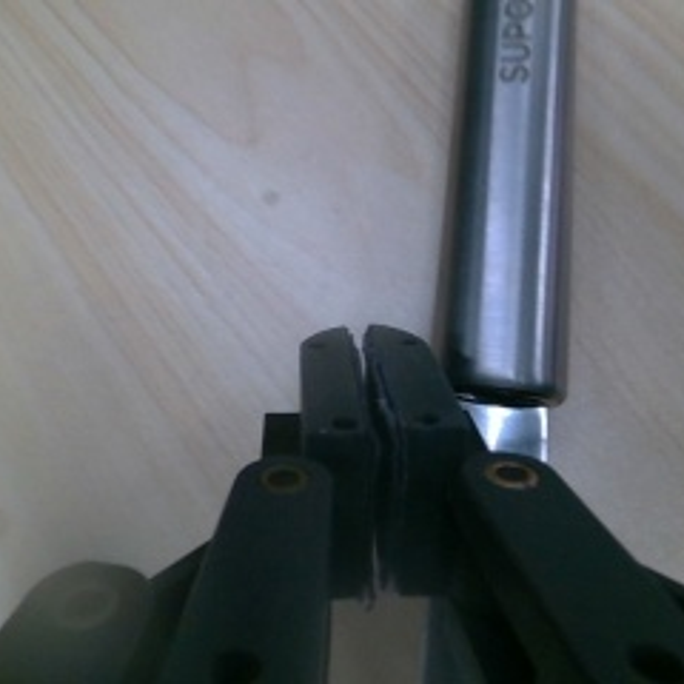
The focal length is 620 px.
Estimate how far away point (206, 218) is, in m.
0.132
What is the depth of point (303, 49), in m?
0.141
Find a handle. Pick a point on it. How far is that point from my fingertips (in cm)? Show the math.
Where the fingertips would meet: pixel (353, 377), depth ≈ 11.2 cm
Handle: pixel (503, 337), depth ≈ 10.4 cm
Forward = object depth − fingertip depth = 10.4 − 11.2 = -0.8 cm
Right of the fingertips ≈ 2.5 cm
Down from the fingertips ≈ -0.7 cm
Total distance = √(forward² + right² + down²) = √((-0.8)² + 2.5² + (-0.7)²) = 2.7 cm
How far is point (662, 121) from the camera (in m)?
0.124
